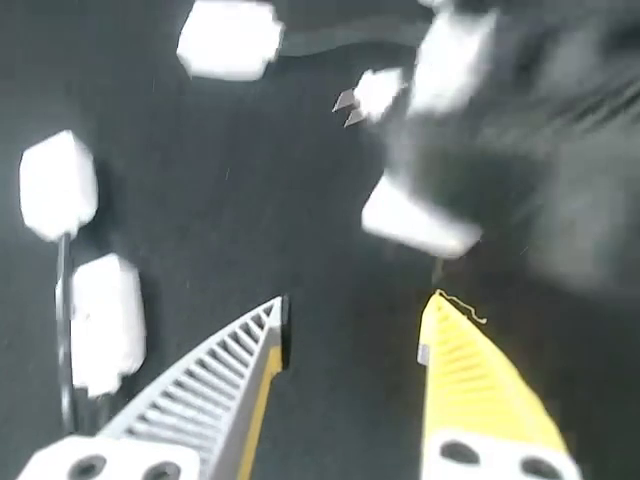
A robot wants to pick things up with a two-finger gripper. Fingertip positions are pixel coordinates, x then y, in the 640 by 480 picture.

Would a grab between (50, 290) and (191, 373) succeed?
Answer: No

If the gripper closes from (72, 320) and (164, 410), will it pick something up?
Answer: No

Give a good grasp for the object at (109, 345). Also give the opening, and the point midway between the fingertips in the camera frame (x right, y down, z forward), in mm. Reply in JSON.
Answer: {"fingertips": [[112, 244], [120, 430]], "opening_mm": 88, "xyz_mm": [-89, 44, 212]}

